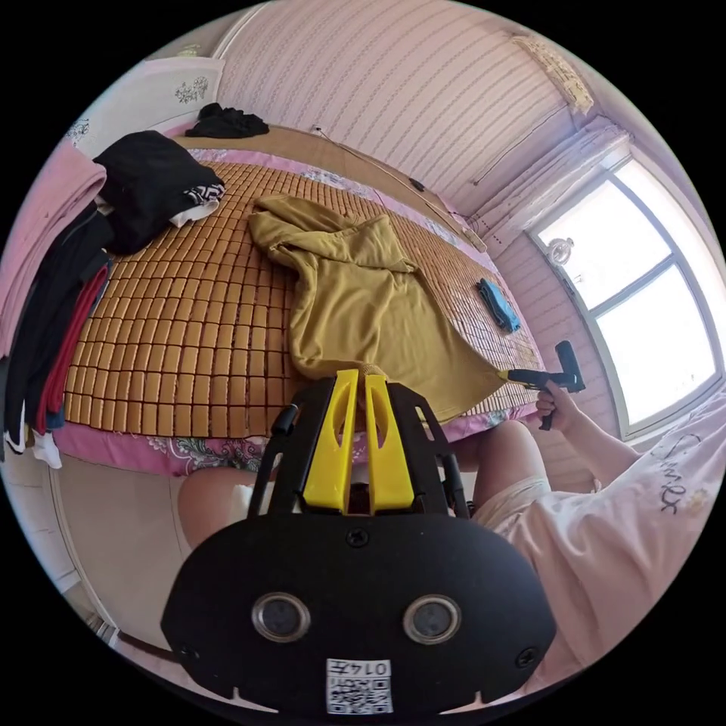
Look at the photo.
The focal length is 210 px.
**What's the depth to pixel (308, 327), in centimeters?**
Approximately 31.7 cm

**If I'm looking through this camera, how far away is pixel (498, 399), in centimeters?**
Approximately 54.3 cm

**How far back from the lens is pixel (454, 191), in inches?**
Approximately 58.0 in

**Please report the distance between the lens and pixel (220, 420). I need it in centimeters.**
Approximately 21.6 cm

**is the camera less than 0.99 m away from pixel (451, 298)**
Yep

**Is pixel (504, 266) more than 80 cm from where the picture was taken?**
Yep

